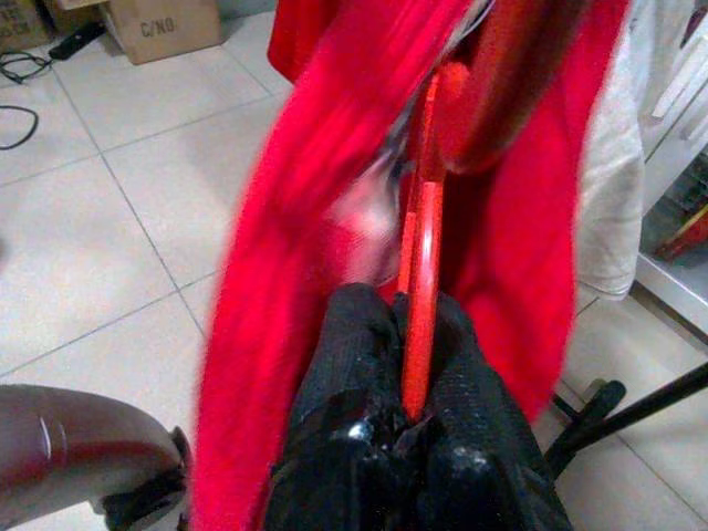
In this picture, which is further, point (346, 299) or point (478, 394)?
point (346, 299)

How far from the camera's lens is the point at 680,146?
2.377 ft

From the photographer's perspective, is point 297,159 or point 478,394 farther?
point 297,159

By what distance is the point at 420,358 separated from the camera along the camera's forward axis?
6.4 centimetres

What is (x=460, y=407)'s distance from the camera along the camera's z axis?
61mm

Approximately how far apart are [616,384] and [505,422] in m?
0.954

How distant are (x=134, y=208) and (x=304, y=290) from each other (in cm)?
105.6

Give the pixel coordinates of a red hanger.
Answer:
[422, 299]

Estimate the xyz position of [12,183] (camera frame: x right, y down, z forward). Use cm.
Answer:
(-81.5, -18.5, 104.6)

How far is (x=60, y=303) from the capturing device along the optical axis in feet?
2.880

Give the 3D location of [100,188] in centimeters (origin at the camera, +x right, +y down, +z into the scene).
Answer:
(-60.9, -17.2, 105.0)

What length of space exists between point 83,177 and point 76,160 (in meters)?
0.070

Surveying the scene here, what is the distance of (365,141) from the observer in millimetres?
102

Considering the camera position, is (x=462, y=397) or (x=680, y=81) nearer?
(x=462, y=397)

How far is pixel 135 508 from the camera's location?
41.9 cm

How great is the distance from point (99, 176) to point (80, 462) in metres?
0.926

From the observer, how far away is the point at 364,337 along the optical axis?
70 mm

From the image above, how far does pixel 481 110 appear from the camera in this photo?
0.050m
